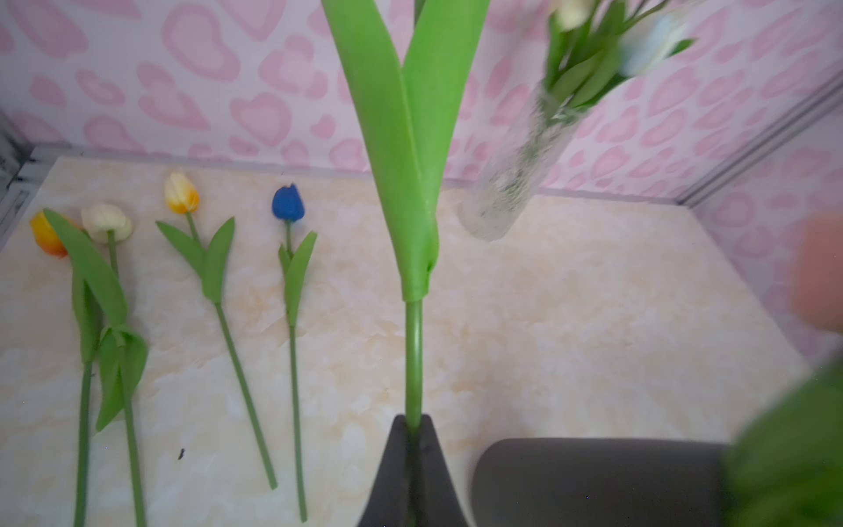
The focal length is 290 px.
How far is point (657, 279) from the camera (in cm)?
51.7
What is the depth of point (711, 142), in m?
0.572
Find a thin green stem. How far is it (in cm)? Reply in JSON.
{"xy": [224, 324], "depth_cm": 30.2}
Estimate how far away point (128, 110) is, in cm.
36.1
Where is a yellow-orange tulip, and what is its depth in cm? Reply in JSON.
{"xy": [180, 191], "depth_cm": 33.6}
